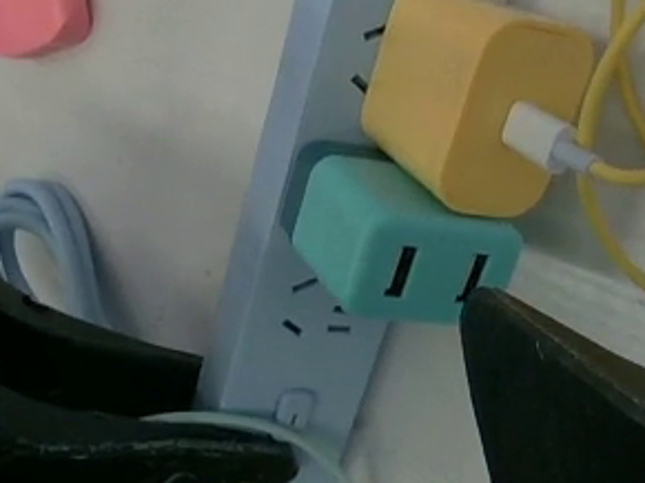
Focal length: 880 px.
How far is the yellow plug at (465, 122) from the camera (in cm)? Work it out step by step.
Real span ≈ 4.1 cm
Edges: (441, 200), (502, 5)
Apparent span = √((502 − 441)² + (200 − 5)²) = 204 px
Depth = focal length × real span / apparent span = 880 × 4.1 / 204 = 17.7 cm
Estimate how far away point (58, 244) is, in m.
0.351
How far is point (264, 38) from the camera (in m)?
0.283
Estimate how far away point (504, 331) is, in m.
0.128
